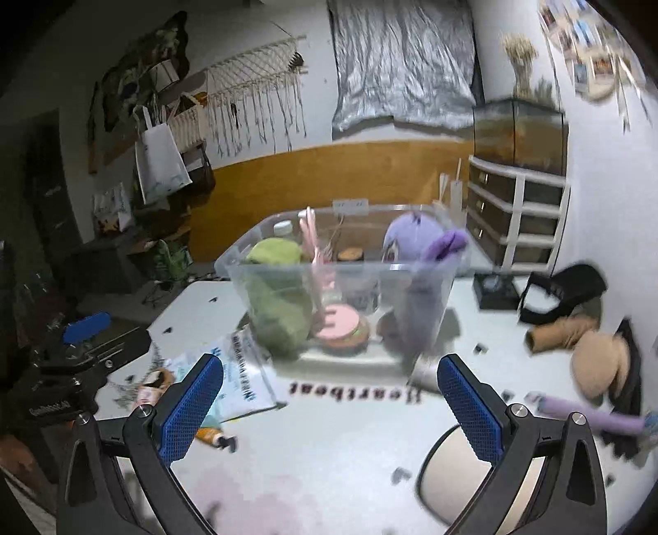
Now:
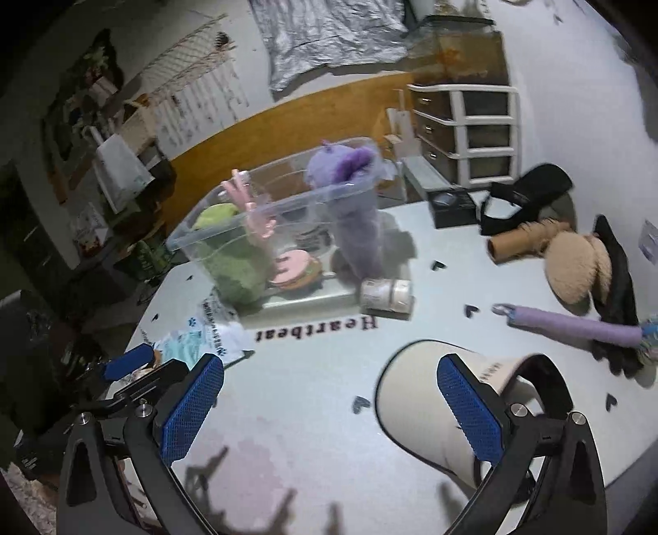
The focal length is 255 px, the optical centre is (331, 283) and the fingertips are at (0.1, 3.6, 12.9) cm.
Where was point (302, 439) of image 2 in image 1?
[333, 502]
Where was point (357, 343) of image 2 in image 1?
[401, 416]
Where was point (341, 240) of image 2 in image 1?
[403, 311]
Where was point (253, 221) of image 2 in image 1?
[318, 271]
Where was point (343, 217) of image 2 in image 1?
[416, 292]
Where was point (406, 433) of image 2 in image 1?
[448, 509]
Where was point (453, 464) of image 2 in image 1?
out of view
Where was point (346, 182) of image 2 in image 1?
[436, 262]
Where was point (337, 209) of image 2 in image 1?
[416, 284]
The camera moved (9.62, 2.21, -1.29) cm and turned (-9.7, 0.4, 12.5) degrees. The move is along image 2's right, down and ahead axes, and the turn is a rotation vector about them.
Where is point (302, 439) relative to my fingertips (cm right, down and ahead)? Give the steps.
Same point in image 1: (333, 502)
Lens distortion: too large to triangulate
Estimated depth ≈ 28.6 cm
Right of the camera ≈ -3.8 cm
Down from the camera ≈ 20.3 cm
From the fingertips = (right, down, depth) − fingertips = (-3.8, 20.3, 28.6) − (0.1, 3.6, 12.9) = (-3.9, 16.7, 15.7) cm
Between the fingers? no
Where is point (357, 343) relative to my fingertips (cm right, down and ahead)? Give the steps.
Same point in image 1: (401, 416)
Lens distortion: too large to triangulate
Estimated depth ≈ 37.2 cm
Right of the camera ≈ 3.9 cm
Down from the camera ≈ 9.0 cm
From the fingertips = (right, down, depth) − fingertips = (3.9, 9.0, 37.2) − (0.1, 3.6, 12.9) = (3.8, 5.4, 24.3) cm
Between the fingers? no
